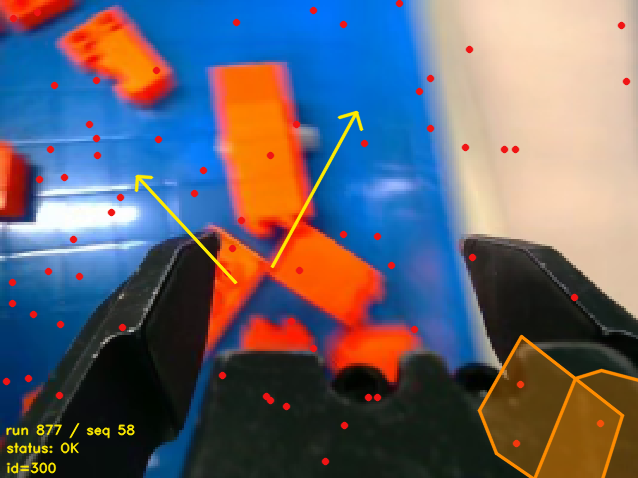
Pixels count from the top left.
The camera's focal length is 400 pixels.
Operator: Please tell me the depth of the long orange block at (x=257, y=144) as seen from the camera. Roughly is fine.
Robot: 157 millimetres.
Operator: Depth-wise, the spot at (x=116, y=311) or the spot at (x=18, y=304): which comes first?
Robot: The spot at (x=116, y=311).
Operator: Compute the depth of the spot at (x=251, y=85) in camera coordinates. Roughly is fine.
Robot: 161 millimetres.
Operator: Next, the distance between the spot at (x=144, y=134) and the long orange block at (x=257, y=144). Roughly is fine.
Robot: 57 millimetres.
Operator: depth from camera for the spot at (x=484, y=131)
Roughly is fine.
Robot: 195 millimetres.
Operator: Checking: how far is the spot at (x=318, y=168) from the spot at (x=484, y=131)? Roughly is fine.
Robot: 86 millimetres.
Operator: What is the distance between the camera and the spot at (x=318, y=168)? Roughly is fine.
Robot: 185 millimetres.
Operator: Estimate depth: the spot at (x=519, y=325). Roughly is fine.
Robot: 80 millimetres.
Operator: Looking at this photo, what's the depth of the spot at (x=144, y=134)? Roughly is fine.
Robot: 175 millimetres.
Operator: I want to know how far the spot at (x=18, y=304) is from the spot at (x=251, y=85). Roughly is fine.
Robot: 128 millimetres.
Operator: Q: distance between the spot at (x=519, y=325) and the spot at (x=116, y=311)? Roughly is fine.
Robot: 76 millimetres.
